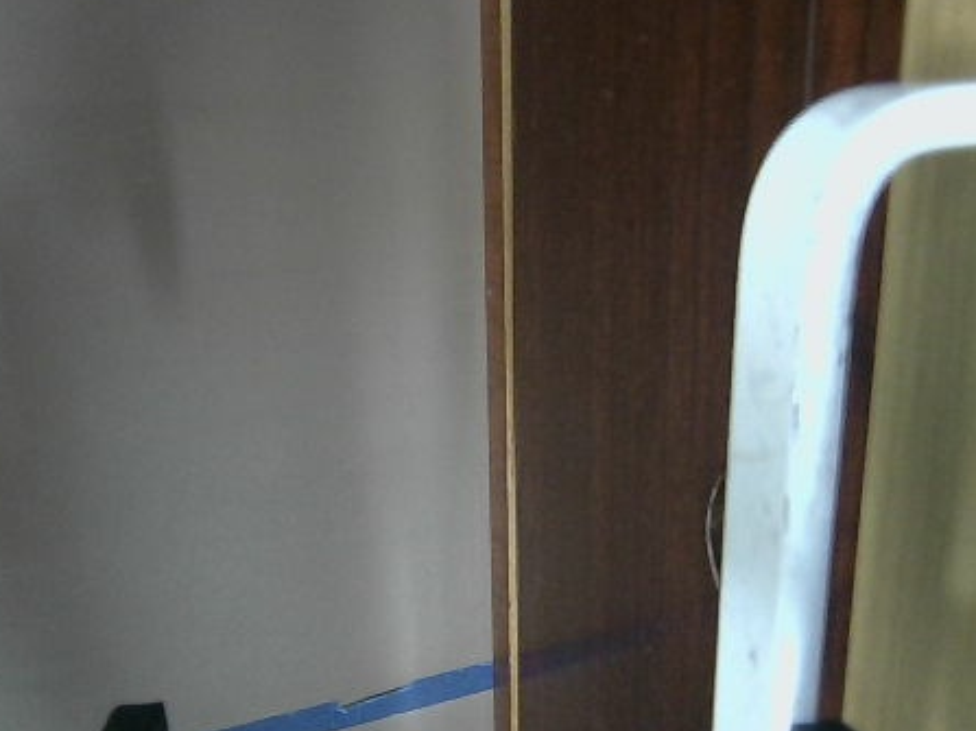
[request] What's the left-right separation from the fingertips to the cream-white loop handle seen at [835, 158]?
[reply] right 3.8 centimetres
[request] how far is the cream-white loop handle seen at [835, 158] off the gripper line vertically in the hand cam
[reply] up 8.5 centimetres
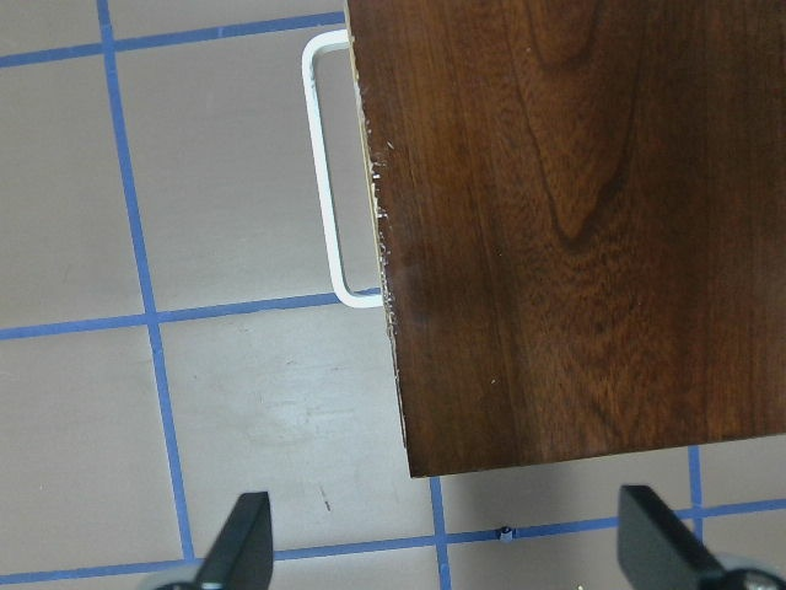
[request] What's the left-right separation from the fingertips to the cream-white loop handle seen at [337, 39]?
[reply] left 4.9 centimetres
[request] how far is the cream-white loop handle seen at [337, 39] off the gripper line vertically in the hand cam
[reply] up 18.9 centimetres
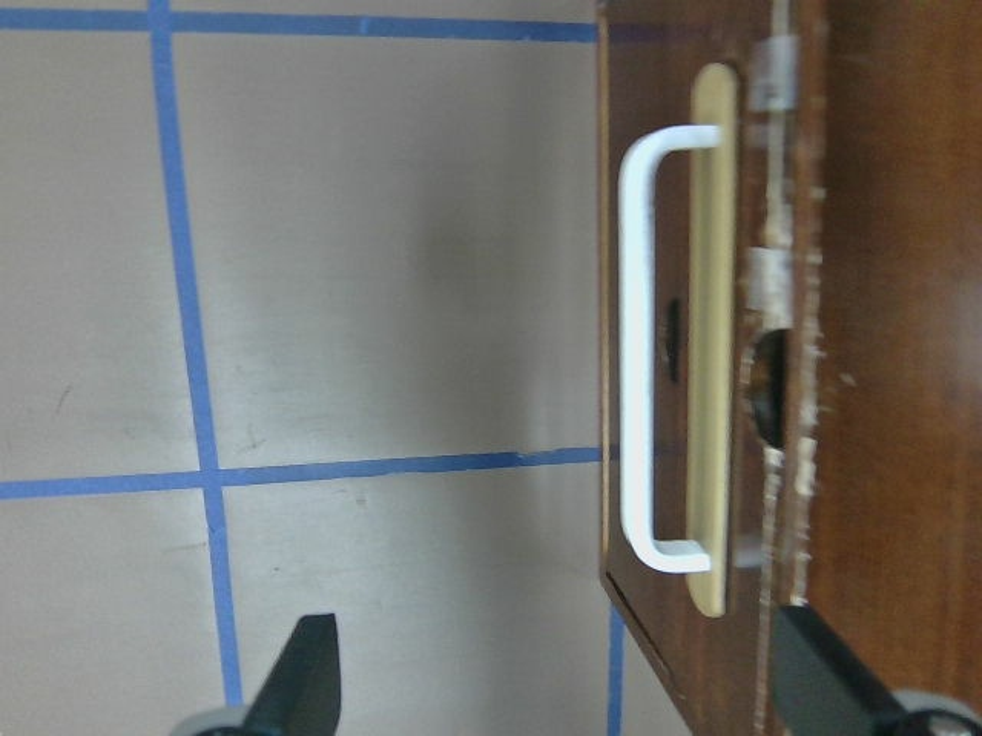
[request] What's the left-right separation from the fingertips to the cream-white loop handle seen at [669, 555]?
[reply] right 5.4 centimetres
